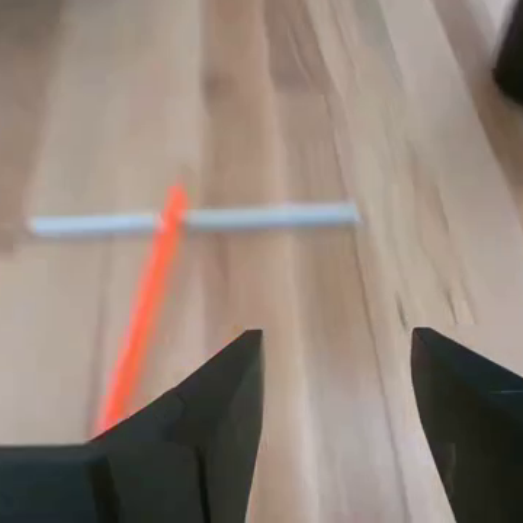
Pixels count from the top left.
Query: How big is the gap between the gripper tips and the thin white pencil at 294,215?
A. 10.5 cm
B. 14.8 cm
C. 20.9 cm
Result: B
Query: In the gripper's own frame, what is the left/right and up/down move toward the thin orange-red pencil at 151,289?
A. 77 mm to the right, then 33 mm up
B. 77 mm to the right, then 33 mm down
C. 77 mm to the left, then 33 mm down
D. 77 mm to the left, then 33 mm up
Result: C
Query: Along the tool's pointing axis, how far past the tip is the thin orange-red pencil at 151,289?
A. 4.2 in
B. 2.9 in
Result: A
